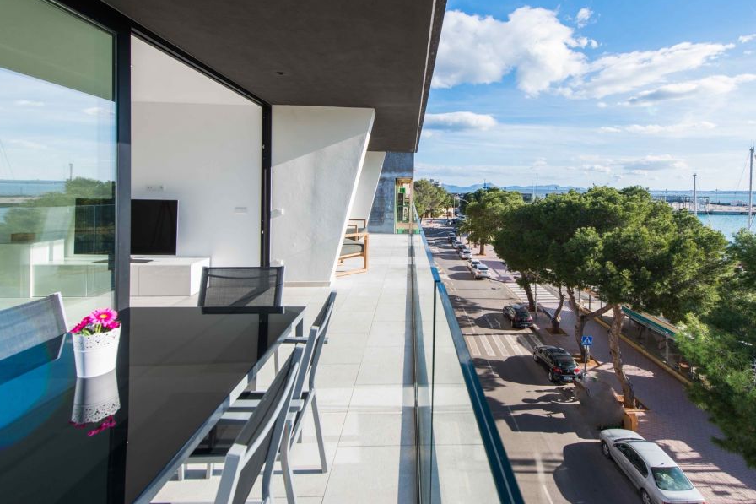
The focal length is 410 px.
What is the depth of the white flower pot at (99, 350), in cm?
146.5
